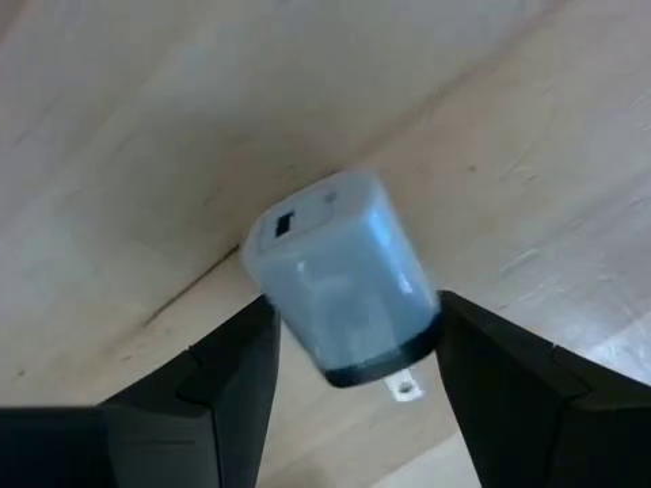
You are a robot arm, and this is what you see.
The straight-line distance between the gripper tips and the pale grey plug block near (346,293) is 22 mm.
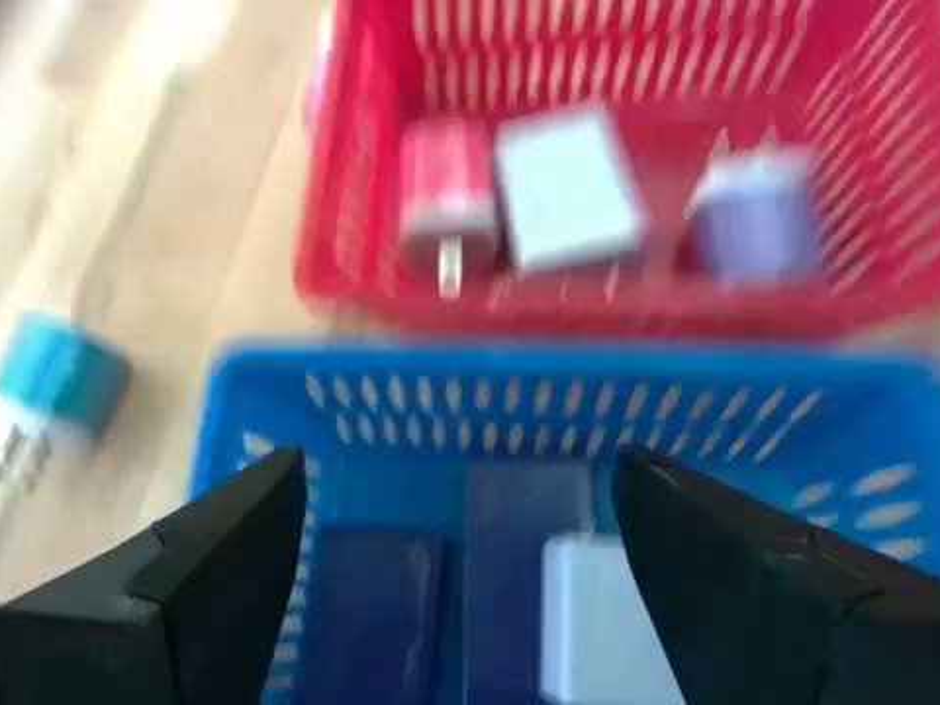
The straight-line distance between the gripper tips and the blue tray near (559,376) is 40 mm.
